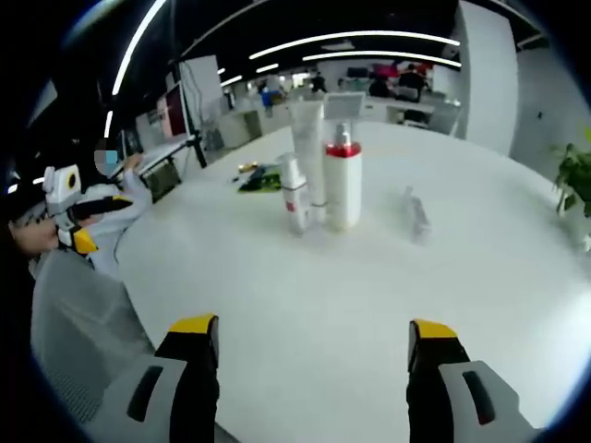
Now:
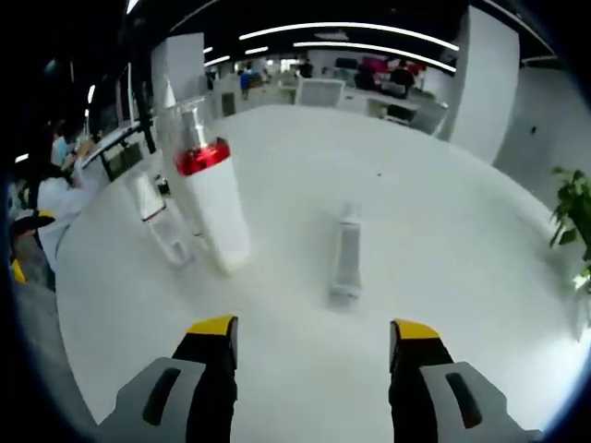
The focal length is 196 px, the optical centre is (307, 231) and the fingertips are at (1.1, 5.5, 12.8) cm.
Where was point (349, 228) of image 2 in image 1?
[414, 198]
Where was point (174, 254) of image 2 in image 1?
[303, 221]
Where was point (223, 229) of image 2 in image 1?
[350, 200]
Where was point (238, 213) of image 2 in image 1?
[359, 188]
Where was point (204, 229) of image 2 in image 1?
[341, 196]
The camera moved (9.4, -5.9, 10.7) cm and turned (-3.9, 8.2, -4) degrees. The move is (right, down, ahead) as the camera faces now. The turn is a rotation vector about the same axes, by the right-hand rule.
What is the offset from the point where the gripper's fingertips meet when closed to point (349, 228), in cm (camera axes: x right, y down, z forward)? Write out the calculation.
In image 1: (414, 198)
Lens distortion: too large to triangulate
Depth ≈ 20.0 cm
Right of the camera = (x - centre x) × depth / focal length = (349 - 307) × 20.0 / 196 = 4.3 cm
Down from the camera = (y - centre y) × depth / focal length = (228 - 231) × 20.0 / 196 = -0.3 cm
From the fingertips = (right, down, depth) - fingertips = (4.3, -0.3, 20.0) - (1.1, 5.5, 12.8) = (3.2, -5.8, 7.2) cm
If I closed now, would that point be between the fingertips? no
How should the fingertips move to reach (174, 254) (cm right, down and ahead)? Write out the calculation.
In image 1: (303, 221)
Lens distortion: too large to triangulate
Depth ≈ 17.0 cm
Right of the camera ≈ -14.0 cm
Down from the camera ≈ 2.4 cm
From the fingertips = (right, down, depth) - fingertips = (-14.0, 2.4, 17.0) - (1.1, 5.5, 12.8) = (-15.1, -3.1, 4.2) cm
If I closed now, would that point be between the fingertips? no
